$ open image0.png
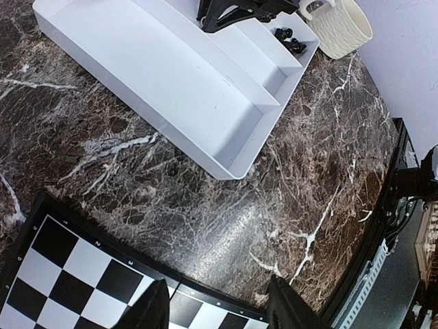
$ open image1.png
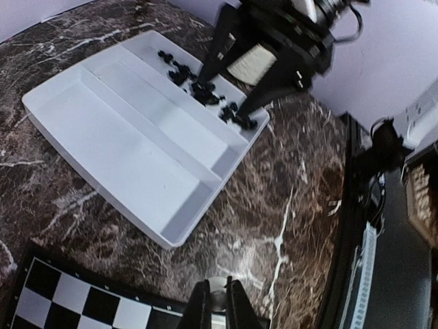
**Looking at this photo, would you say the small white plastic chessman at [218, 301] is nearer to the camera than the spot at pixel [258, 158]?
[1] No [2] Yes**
[2]

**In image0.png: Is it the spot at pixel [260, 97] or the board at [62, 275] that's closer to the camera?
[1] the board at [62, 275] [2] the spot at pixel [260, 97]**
[1]

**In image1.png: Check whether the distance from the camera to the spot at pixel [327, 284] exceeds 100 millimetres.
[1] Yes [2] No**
[1]

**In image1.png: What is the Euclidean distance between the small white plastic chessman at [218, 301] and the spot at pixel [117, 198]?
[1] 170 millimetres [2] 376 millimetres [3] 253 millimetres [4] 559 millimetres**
[1]

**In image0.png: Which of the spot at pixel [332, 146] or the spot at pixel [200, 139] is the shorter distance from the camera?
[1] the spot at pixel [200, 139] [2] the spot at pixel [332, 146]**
[1]

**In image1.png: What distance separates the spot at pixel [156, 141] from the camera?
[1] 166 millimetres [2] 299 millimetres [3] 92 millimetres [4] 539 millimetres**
[2]

